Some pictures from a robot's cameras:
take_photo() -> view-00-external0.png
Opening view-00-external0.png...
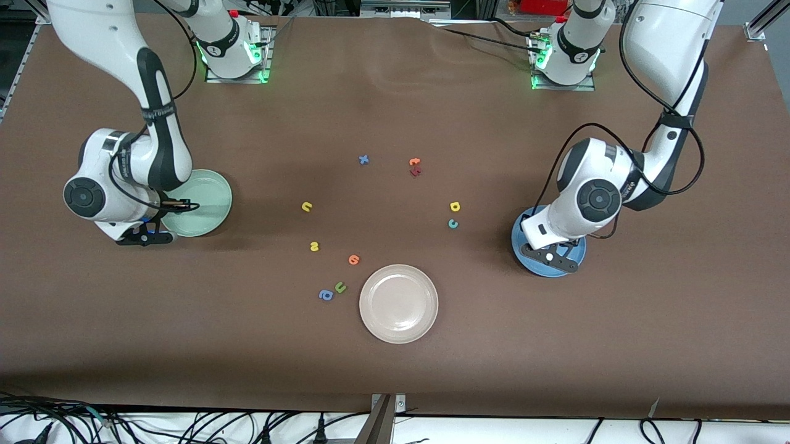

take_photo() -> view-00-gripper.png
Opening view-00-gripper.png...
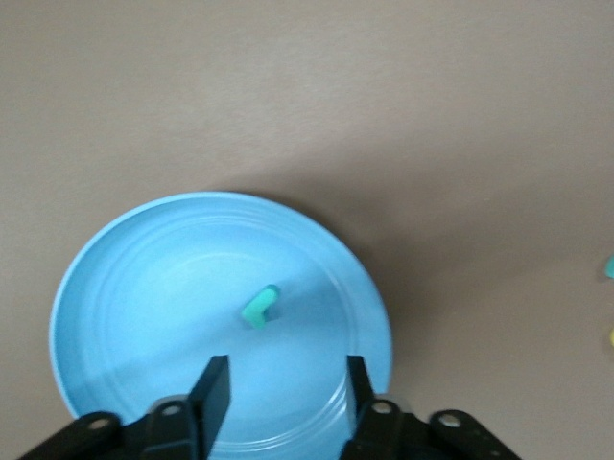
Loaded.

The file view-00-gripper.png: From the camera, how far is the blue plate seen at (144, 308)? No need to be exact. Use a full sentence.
In camera coordinates, the blue plate seen at (144, 308) has a depth of 23 centimeters.
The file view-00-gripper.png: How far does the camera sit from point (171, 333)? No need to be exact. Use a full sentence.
The depth of point (171, 333) is 23 centimeters.
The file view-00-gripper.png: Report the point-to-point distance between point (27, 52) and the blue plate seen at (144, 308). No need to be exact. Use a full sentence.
The distance of point (27, 52) from the blue plate seen at (144, 308) is about 16 centimeters.
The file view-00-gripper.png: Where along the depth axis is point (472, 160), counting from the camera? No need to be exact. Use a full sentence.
The camera is separated from point (472, 160) by 22 centimeters.
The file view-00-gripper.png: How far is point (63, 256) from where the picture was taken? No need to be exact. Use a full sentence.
The camera depth at point (63, 256) is 23 centimeters.
